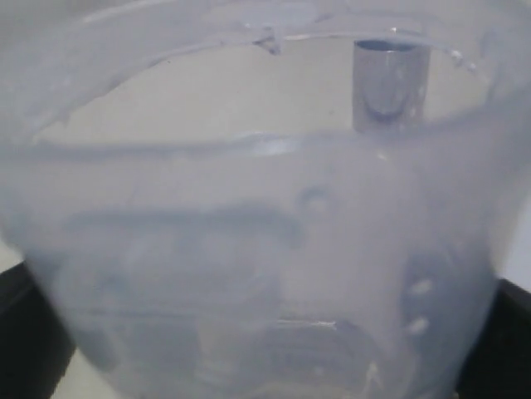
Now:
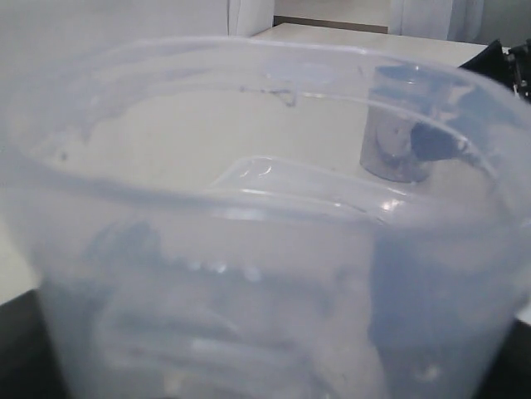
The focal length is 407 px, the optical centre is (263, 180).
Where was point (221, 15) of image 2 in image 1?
out of view
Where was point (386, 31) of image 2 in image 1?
out of view
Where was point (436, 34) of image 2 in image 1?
out of view
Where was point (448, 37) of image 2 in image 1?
out of view
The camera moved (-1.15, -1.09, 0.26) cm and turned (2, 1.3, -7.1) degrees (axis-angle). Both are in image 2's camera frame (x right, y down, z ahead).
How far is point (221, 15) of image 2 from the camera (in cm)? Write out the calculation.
Same point in image 1: out of view, so can't triangulate
Estimated depth ≈ 74.8 cm
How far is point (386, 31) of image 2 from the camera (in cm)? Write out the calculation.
Same point in image 1: out of view, so can't triangulate
Estimated depth ≈ 94.2 cm
